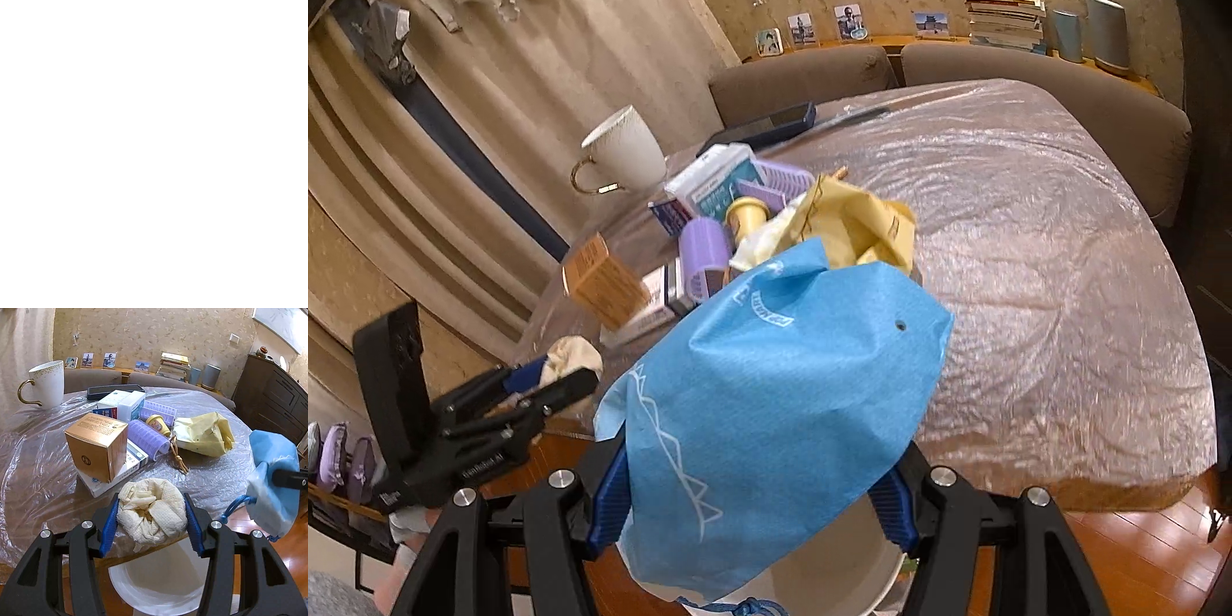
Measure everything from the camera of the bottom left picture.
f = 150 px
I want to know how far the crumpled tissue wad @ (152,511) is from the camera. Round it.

10 cm

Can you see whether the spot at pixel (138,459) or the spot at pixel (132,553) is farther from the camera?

the spot at pixel (138,459)

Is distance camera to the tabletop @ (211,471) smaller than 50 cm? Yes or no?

yes

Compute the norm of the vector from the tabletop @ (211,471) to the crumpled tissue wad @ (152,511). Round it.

17 cm

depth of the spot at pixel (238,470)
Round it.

25 cm

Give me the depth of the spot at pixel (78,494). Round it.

17 cm

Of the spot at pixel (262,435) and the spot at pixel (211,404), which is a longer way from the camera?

the spot at pixel (211,404)

